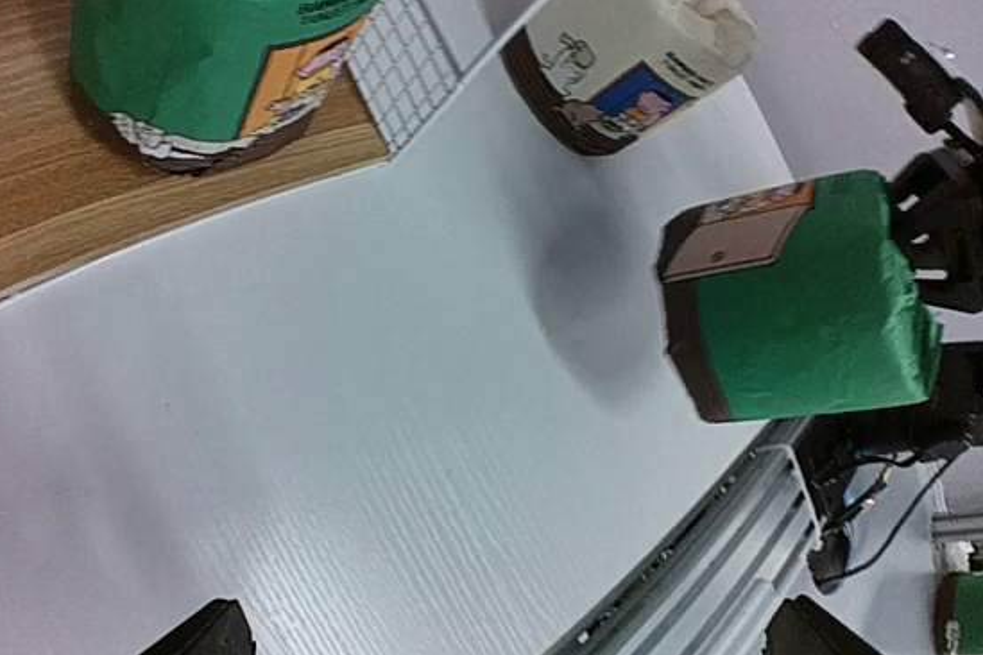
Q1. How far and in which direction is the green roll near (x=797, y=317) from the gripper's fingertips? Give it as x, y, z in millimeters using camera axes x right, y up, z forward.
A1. (122, 58, 148)

